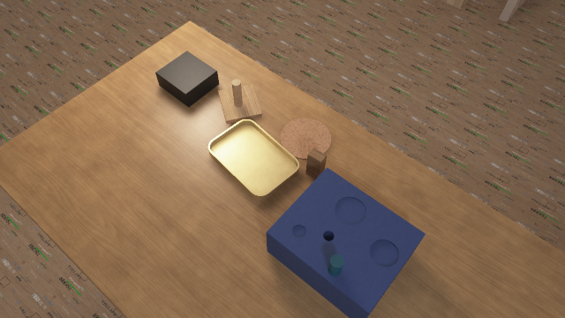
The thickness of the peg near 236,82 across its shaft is 1.8 cm.
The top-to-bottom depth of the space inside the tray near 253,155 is 1.4 cm.
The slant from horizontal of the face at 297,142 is 0°.
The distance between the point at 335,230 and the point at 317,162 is 14.6 cm.
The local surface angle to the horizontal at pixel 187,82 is 0°.
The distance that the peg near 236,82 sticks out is 6.5 cm.
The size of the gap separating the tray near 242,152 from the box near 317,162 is 1.4 cm.
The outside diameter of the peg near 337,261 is 2.0 cm.
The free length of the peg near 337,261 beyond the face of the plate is 3.5 cm.
